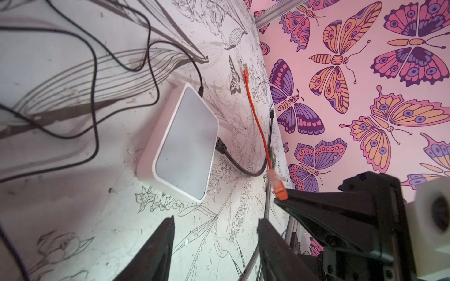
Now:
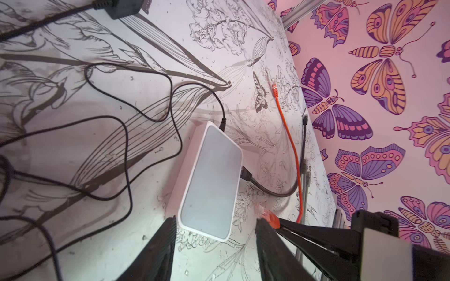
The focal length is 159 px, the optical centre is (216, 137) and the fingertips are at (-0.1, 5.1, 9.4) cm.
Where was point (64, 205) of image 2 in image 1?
[3, 133]
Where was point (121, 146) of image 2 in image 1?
[86, 84]
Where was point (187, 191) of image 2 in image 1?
[163, 144]
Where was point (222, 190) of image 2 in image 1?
[199, 155]
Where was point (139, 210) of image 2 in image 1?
[105, 159]
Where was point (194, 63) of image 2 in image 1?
[172, 26]
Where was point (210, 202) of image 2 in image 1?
[187, 161]
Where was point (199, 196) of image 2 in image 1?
[176, 153]
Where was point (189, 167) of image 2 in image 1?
[165, 123]
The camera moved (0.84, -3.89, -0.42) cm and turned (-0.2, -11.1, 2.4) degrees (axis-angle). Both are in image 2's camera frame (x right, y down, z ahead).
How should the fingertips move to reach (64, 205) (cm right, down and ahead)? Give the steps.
Match in image 1: (3, 133)
Lens distortion: small
Without the rotation = (3, 133) rotated by (0.2, 11.1, -2.4) degrees = (72, 140)
Shift in y = 140 - 205 = -65 px
Pixels from centre = 140 - 137 = 3 px
Depth = (focal length · move down - pixels from centre · move ahead) / shift = (159 · (-3.89) - 3 · (-0.42)) / (-65) = (-618.51 - (-1.26)) / (-65) = -617.25 / (-65) = 9.5 cm
Right of the camera ≈ -9.1 cm
Down from the camera ≈ 3.9 cm
From the fingertips = (right, down, depth) - fingertips = (-9.1, 3.9, 9.5) - (-0.1, 5.1, 9.4) = (-9.0, -1.2, 0.1) cm
Is that point where the fingertips would close? no
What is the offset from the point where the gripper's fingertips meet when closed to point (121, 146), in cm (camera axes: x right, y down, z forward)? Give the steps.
Match in image 1: (86, 84)
Lens distortion: small
Without the rotation = (86, 84) rotated by (0.2, 11.1, -2.4) degrees = (129, 94)
Shift in y = 94 - 146 = -52 px
Pixels from centre = 94 - 137 = -43 px
Depth = (focal length · move down - pixels from centre · move ahead) / shift = (159 · (-3.89) - (-43) · (-0.42)) / (-52) = (-618.51 - 18.06) / (-52) = -636.57 / (-52) = 12.2 cm
Right of the camera = (x - centre x) · depth / focal length = (121 - 216) · 12.2 / 159 = -7.3 cm
Down from the camera = (y - centre y) · depth / focal length = (146 - 137) · 12.2 / 159 = 0.7 cm
From the fingertips = (right, down, depth) - fingertips = (-7.3, 0.7, 12.2) - (-0.1, 5.1, 9.4) = (-7.2, -4.4, 2.8) cm
Is that point where the fingertips would close? no
